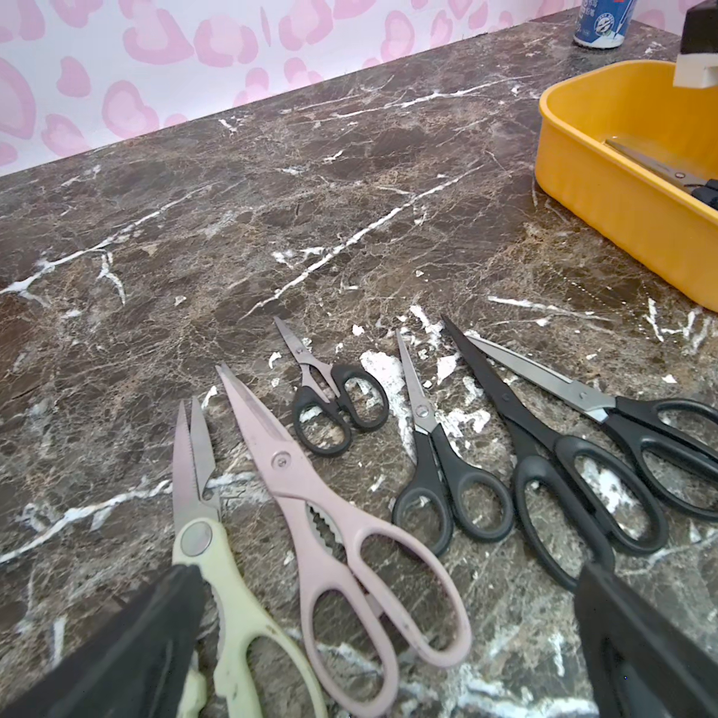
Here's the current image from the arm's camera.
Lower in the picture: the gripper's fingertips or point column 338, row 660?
point column 338, row 660
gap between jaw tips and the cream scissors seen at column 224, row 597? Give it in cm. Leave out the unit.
13.2
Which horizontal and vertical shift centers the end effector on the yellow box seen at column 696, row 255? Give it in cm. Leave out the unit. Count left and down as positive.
(-20.5, -2.5)
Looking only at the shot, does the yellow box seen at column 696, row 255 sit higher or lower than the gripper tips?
higher
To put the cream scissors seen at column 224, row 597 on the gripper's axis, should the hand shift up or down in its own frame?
down
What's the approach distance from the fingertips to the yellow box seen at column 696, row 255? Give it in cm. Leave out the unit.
20.3
